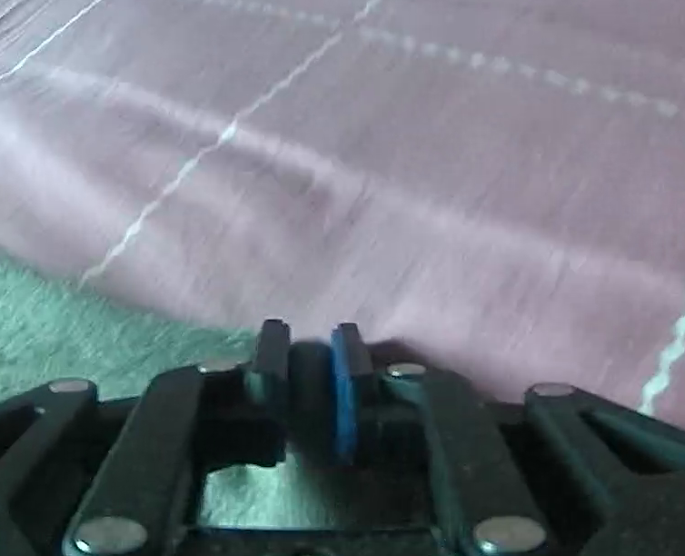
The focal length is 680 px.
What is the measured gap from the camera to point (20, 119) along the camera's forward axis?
251 mm

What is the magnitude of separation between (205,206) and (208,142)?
30 mm

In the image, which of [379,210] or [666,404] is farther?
[379,210]

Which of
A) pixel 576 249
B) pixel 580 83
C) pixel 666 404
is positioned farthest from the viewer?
pixel 580 83

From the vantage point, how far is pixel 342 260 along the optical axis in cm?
17.1

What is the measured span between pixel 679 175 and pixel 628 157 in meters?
0.015

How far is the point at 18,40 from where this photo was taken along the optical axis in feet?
0.983

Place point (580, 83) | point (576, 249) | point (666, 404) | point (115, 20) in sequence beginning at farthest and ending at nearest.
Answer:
point (115, 20) → point (580, 83) → point (576, 249) → point (666, 404)

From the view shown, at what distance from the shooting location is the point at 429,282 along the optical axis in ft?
0.529

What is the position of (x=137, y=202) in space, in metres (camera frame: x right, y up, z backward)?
(-0.064, 0.023, -0.203)

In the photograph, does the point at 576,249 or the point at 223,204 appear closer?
the point at 576,249

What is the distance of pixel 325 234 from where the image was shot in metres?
0.177

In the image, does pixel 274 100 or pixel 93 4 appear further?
pixel 93 4

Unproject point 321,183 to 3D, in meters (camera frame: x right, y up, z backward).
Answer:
(-0.006, 0.027, -0.189)

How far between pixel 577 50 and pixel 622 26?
0.066 feet

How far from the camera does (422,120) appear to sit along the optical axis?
0.637ft

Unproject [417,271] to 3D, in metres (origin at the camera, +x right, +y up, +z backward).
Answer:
(0.018, 0.002, -0.164)

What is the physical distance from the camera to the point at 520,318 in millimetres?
149

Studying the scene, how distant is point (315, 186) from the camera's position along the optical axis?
188 millimetres

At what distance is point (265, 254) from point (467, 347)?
0.060 metres

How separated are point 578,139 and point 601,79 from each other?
2.7 cm

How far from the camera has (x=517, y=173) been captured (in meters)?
0.174

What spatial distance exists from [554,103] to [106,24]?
8.21 inches
